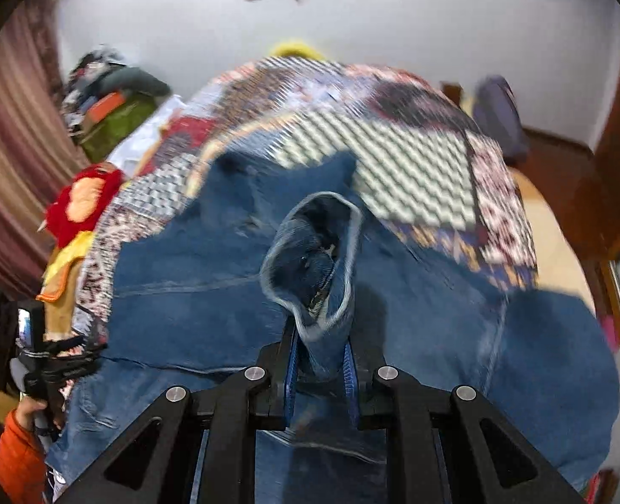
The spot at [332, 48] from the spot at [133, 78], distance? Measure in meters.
1.174 m
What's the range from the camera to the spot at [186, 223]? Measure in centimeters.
31.2 cm
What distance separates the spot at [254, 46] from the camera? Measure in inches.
42.6 in
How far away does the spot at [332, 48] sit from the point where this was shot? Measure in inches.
41.6 in
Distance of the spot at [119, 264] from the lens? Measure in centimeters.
34.6 cm
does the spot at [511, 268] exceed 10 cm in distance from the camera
yep
